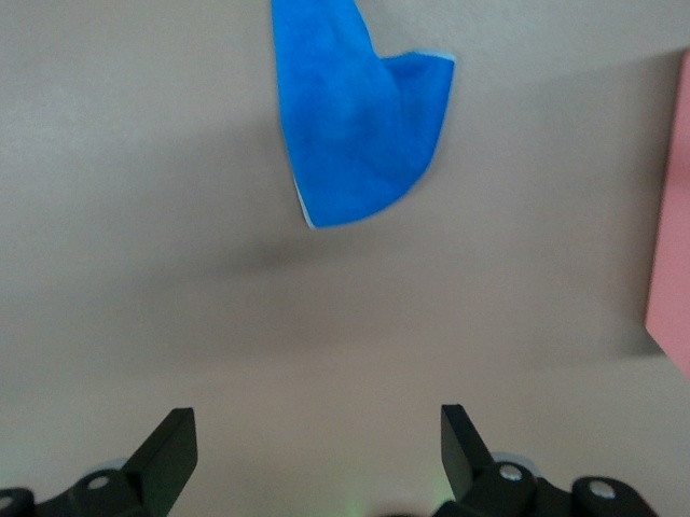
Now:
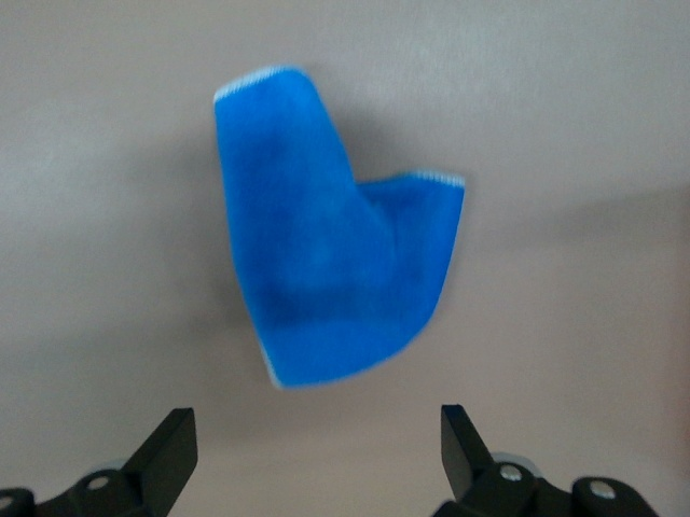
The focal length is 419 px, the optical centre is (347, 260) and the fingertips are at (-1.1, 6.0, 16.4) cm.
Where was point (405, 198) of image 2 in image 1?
[410, 71]
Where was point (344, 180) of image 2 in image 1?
[366, 50]
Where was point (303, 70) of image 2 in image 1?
out of view
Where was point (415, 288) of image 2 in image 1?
[416, 144]
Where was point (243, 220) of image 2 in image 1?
[290, 84]
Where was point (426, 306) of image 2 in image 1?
[423, 159]
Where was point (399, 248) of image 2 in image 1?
[404, 111]
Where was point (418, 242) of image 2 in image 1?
[419, 104]
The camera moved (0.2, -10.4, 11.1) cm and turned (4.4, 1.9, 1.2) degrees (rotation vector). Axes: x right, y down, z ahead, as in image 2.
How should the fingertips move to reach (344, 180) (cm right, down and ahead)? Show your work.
In image 1: (366, 50)
Lens distortion: small
Without the rotation = (366, 50) rotated by (-4.4, -1.9, -1.2) degrees = (348, 89)
Disparity in y = 89 - 180 = -91 px
Pixels from centre = 89 - 260 = -171 px
Depth = (focal length * move down - pixels from centre * move ahead) / disparity = (419 * (-10.4) - (-171) * 11.1) / (-91) = (-4357.6 - (-1898.1)) / (-91) = -2459.5 / (-91) = 27.0 cm
Right of the camera = (x - centre x) * depth / focal length = (344 - 347) * 27.0 / 419 = -0.2 cm
Down from the camera = (y - centre y) * depth / focal length = (180 - 260) * 27.0 / 419 = -5.2 cm
From the fingertips = (right, down, depth) - fingertips = (-0.2, -5.2, 27.0) - (-1.1, 6.0, 16.4) = (0.9, -11.2, 10.6) cm
Between the fingers? no
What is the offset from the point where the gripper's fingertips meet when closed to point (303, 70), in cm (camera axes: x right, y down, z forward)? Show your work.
In image 1: out of view, so can't triangulate
Estimated depth ~ 27.0 cm
Right of the camera = (x - centre x) * depth / focal length = (303 - 347) * 27.0 / 419 = -2.8 cm
Down from the camera = (y - centre y) * depth / focal length = (70 - 260) * 27.0 / 419 = -12.2 cm
From the fingertips = (right, down, depth) - fingertips = (-2.8, -12.2, 27.0) - (-1.1, 6.0, 16.4) = (-1.7, -18.2, 10.6) cm
Between the fingers? no
